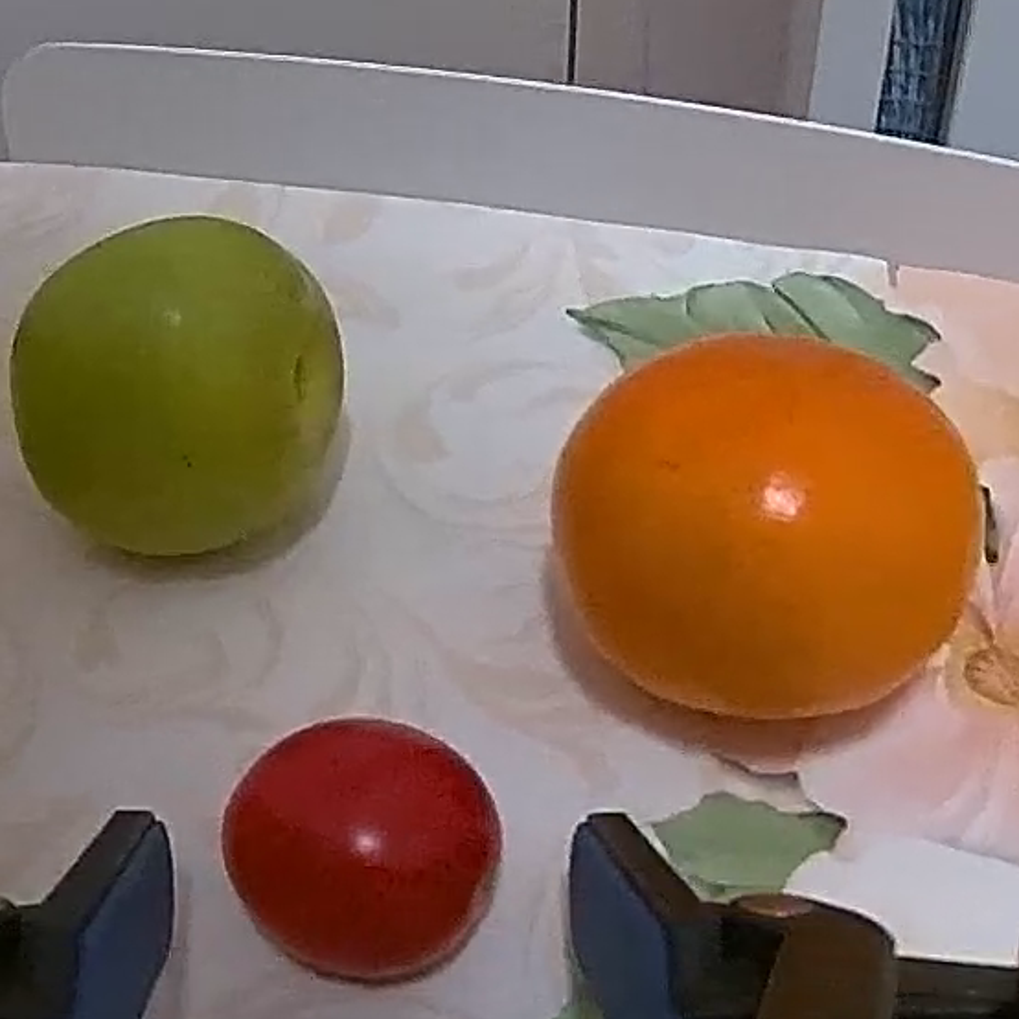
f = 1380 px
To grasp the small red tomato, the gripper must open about 33 millimeters.
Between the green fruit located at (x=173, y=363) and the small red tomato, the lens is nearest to the small red tomato.
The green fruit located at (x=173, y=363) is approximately 51 millimeters in width.
